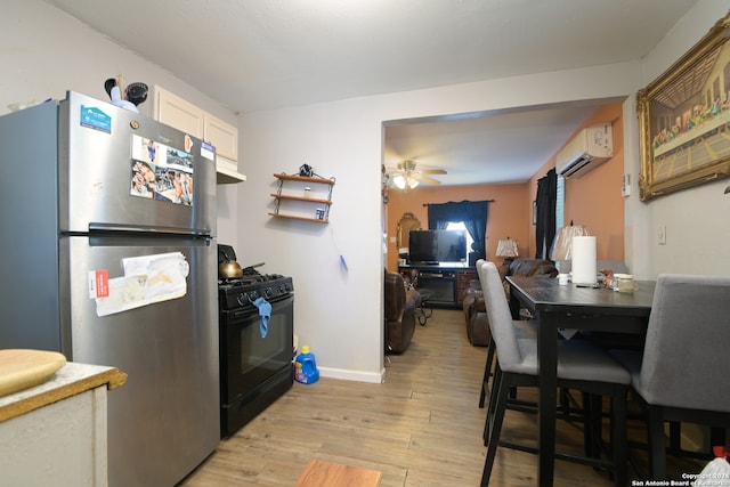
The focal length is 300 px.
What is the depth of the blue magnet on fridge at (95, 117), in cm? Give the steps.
Edge pixels: (79, 114), (111, 122)
Actual size ≈ 12.0 cm
Size in the image = √((111 - 79)² + (122 - 114)²) = 33 px
Depth = focal length × actual size / size in the image = 300 × 12.0 / 33 = 109.1 cm
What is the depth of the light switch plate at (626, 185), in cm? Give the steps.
Edge pixels: (626, 173), (626, 197)
Actual size ≈ 16.8 cm
Size in the image = 197 - 173 = 24 px
Depth = focal length × actual size / size in the image = 300 × 16.8 / 24 = 210.0 cm
